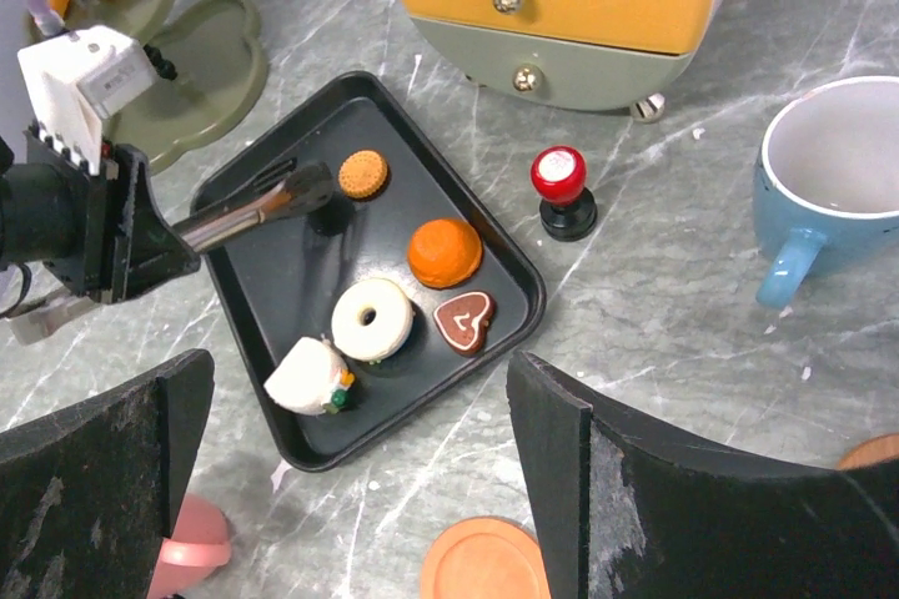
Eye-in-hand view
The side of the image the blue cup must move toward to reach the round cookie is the left.
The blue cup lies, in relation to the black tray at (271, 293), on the right side of it in the image.
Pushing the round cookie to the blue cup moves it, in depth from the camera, closer
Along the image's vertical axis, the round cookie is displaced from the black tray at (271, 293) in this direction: up.
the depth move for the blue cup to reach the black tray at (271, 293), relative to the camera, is farther
